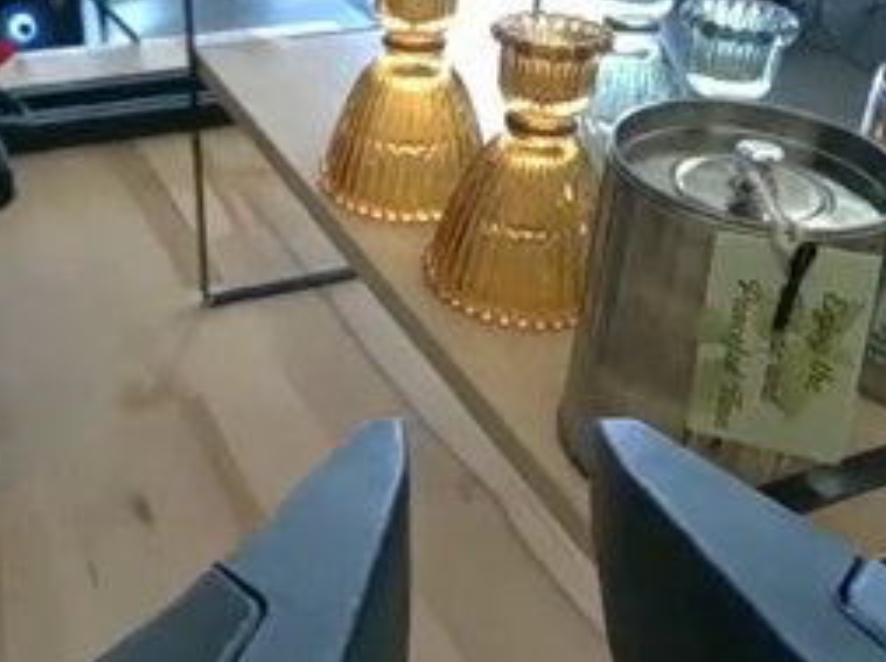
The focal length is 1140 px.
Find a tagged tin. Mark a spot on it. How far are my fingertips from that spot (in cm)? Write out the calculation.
Where the fingertips would meet: at (523, 483), depth ≈ 10.9 cm
Tagged tin: at (751, 194), depth ≈ 26.8 cm
Forward = object depth - fingertip depth = 26.8 - 10.9 = 15.9 cm
Right of the fingertips ≈ 7.0 cm
Down from the fingertips ≈ -4.1 cm
Distance = √(forward² + right² + down²) = √(15.9² + 7.0² + (-4.1)²) = 17.8 cm
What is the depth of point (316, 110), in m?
0.51
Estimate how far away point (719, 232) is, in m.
0.25
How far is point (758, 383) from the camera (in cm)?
26.1
